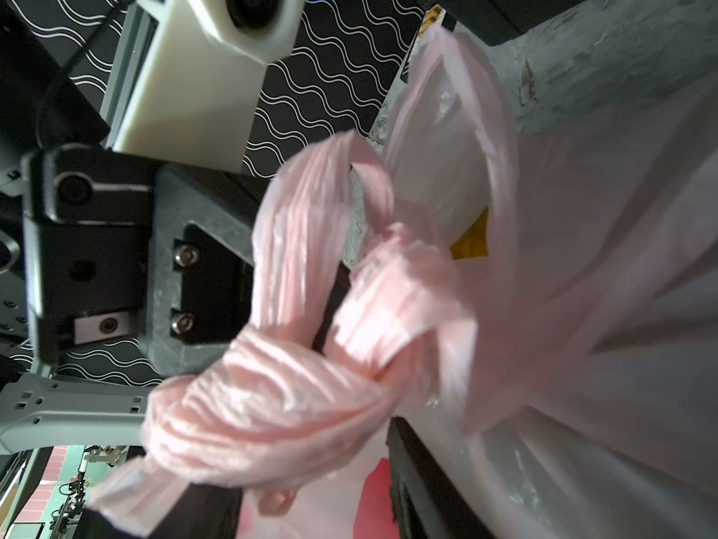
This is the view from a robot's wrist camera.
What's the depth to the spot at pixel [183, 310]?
Around 8.9 centimetres.
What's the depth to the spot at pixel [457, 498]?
Around 6.8 centimetres.
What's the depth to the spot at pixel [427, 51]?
Around 11.1 centimetres.
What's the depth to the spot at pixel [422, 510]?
Around 7.0 centimetres.
